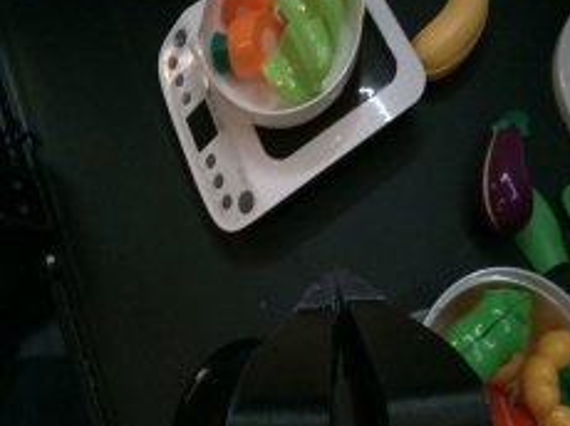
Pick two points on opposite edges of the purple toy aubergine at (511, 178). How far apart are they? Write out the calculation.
Real size ≈ 3.3 cm
Opposite edges: (482, 178), (529, 178)
Apparent size = 529 − 482 = 47 px
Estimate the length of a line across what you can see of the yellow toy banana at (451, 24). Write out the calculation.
Real size ≈ 3.7 cm
Opposite edges: (438, 15), (476, 42)
Apparent size = √((476 − 438)² + (42 − 15)²) = 47 px
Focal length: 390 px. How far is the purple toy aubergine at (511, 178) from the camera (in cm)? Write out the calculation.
Distance from the camera = focal length × real size ÷ apparent size = 390 × 3.3 ÷ 47 = 27.4 cm
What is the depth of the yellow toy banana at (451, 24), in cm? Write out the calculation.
Distance from the camera = focal length × real size ÷ apparent size = 390 × 3.7 ÷ 47 = 30.7 cm
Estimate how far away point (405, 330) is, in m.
0.098
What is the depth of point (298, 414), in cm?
7.4
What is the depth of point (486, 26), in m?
0.355
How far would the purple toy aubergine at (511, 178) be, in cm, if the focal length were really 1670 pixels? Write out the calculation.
Distance from the camera = focal length × real size ÷ apparent size = 1670 × 3.3 ÷ 47 = 117.3 cm
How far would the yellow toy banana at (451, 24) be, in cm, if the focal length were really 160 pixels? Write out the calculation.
Distance from the camera = focal length × real size ÷ apparent size = 160 × 3.7 ÷ 47 = 12.6 cm
